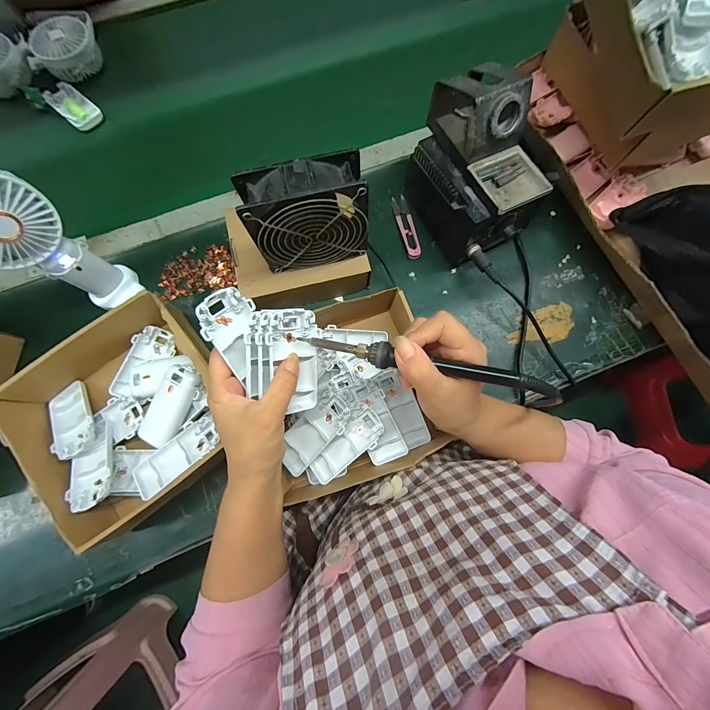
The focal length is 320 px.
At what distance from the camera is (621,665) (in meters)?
0.147

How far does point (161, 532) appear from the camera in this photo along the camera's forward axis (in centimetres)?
36.7

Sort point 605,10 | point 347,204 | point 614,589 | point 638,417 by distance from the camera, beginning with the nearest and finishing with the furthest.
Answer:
point 614,589 → point 347,204 → point 605,10 → point 638,417

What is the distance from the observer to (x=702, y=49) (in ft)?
1.099

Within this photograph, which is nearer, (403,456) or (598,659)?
(598,659)

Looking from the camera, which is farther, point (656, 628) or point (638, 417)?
point (638, 417)

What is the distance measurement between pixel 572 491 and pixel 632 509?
37 millimetres

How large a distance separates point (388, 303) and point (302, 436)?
19.8 centimetres

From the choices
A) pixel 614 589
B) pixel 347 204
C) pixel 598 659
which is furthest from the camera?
pixel 347 204

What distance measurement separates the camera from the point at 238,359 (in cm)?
29.0

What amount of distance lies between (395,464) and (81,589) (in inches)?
15.01

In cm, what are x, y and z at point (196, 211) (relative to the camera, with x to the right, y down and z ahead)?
(-22.7, -20.5, 45.2)

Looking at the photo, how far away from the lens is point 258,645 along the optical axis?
0.282 m

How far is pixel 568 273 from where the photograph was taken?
1.463 feet

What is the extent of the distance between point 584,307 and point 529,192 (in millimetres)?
185

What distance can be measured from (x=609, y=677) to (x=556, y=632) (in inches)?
0.88

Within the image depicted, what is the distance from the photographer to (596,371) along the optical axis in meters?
0.412

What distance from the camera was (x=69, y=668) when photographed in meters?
0.836

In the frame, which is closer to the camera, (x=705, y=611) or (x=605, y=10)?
(x=705, y=611)

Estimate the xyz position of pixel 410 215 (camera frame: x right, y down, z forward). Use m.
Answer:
(0.081, -0.203, 0.461)

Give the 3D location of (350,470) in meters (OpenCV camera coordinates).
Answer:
(-0.005, 0.135, 0.368)

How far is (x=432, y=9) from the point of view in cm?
61.2

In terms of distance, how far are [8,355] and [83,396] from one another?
0.116m
